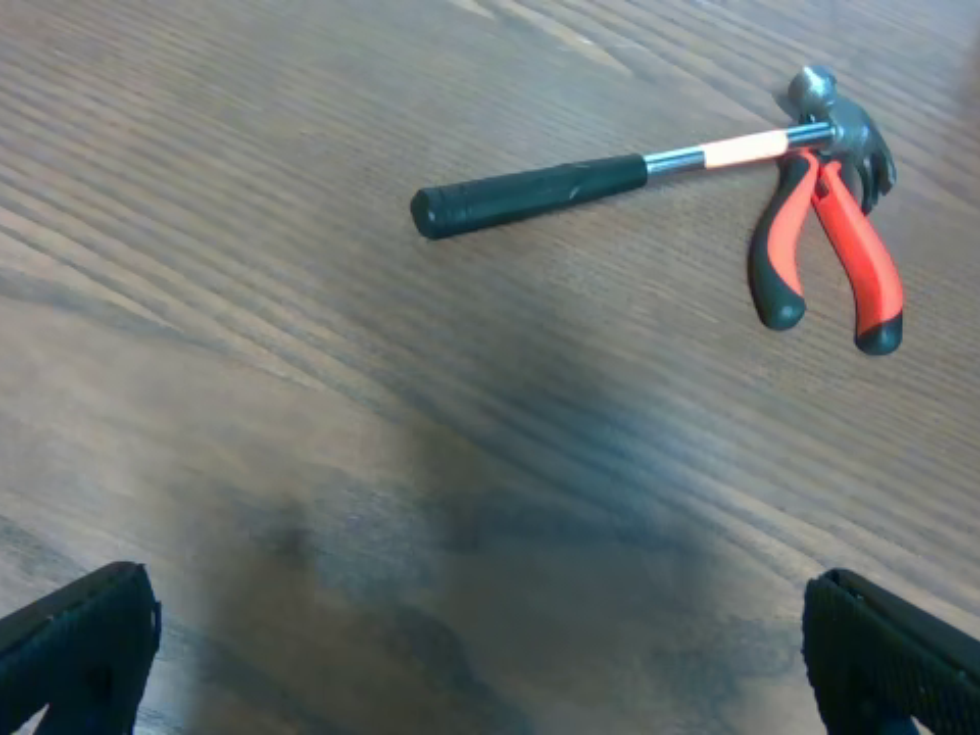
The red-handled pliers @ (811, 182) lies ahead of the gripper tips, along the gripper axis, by 18.0 cm.
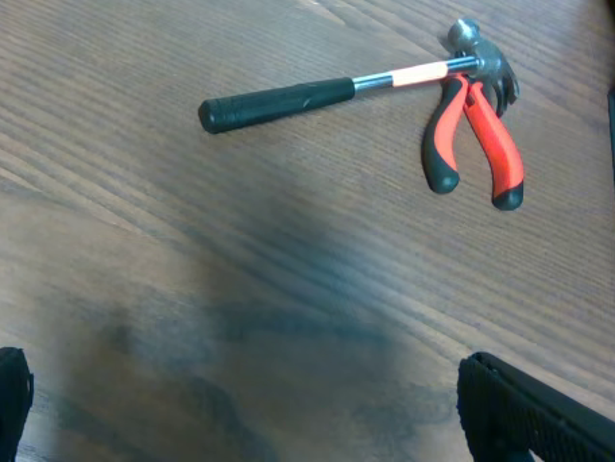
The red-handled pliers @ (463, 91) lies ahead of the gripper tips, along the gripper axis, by 18.2 cm.
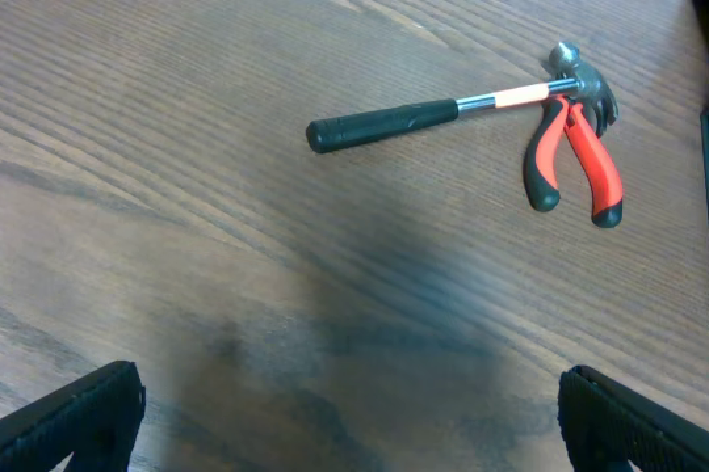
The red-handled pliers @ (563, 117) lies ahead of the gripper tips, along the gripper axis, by 17.9 cm.
